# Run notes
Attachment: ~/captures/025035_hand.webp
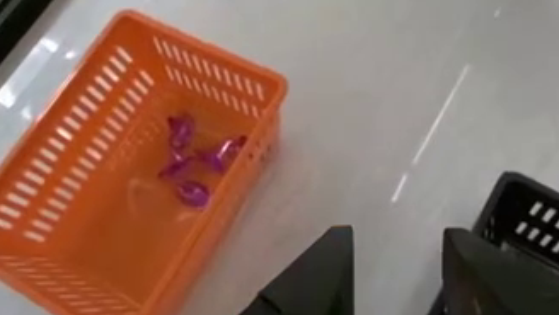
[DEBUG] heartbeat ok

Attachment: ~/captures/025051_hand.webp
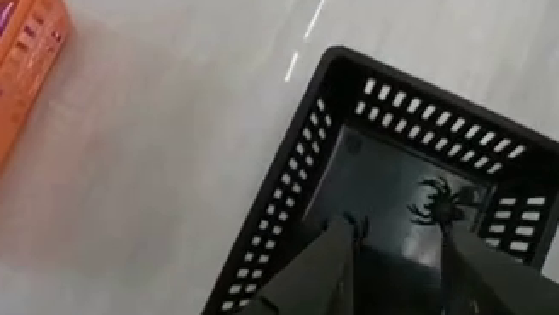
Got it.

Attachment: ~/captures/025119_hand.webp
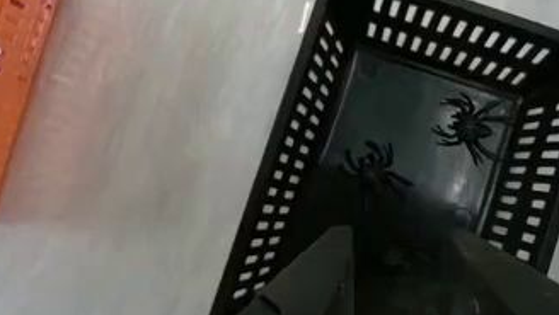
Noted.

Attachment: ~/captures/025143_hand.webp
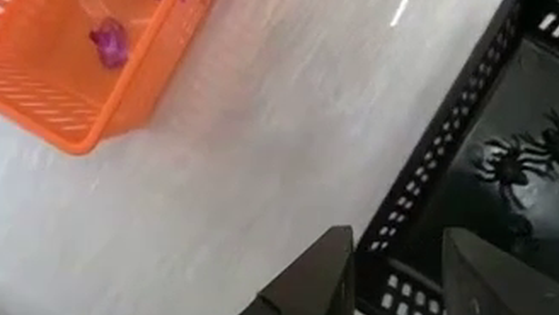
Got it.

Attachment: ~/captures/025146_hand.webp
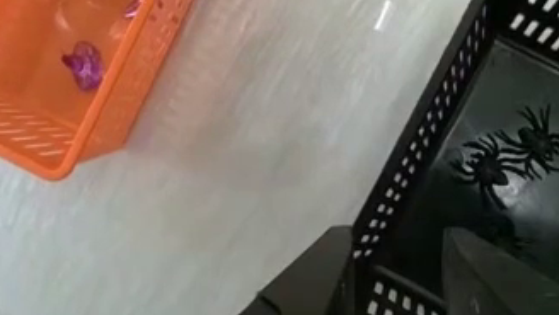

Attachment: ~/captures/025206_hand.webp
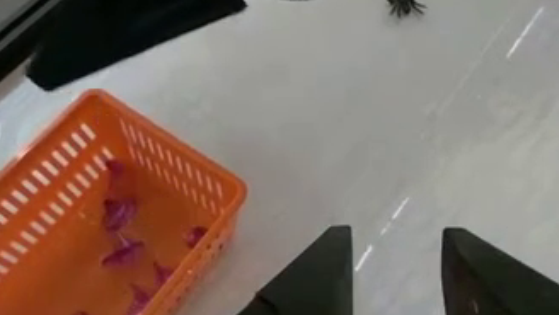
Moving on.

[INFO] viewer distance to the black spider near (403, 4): 399mm
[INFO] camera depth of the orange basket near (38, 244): 334mm
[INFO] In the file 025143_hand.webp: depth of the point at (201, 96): 277mm
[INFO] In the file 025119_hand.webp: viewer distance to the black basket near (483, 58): 228mm
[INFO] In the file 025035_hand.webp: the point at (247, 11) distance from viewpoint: 377mm
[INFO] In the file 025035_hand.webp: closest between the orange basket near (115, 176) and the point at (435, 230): The point at (435, 230)
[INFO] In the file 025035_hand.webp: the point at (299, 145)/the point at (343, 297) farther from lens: The point at (299, 145)
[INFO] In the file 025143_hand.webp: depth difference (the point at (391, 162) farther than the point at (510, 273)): 177mm
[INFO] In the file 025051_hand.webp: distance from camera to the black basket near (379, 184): 262mm
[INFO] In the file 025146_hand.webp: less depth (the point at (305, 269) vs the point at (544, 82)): The point at (305, 269)
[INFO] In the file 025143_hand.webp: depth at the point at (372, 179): 258mm
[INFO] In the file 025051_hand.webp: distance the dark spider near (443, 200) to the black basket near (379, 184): 32mm
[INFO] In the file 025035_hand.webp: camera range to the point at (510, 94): 318mm
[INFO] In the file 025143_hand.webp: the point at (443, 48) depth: 255mm
